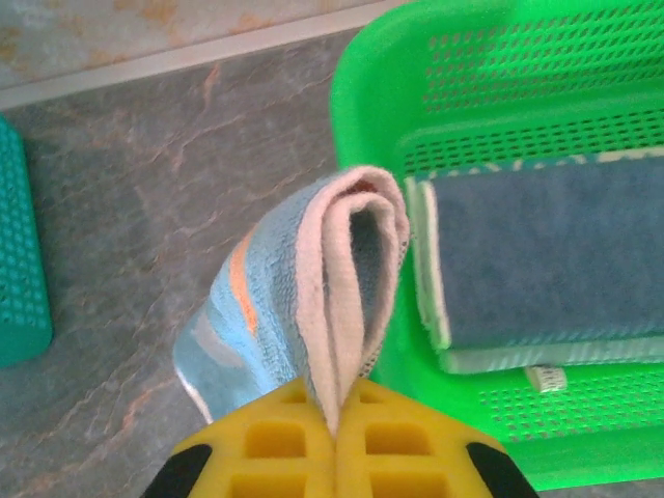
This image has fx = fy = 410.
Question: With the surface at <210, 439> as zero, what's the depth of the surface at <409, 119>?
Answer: 9.3 in

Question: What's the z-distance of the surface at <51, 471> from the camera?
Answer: 11.5 in

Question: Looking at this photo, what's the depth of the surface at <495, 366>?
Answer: 10.1 in

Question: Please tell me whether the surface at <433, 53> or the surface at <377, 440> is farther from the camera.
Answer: the surface at <433, 53>

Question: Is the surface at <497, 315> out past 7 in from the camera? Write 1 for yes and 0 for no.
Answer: 1

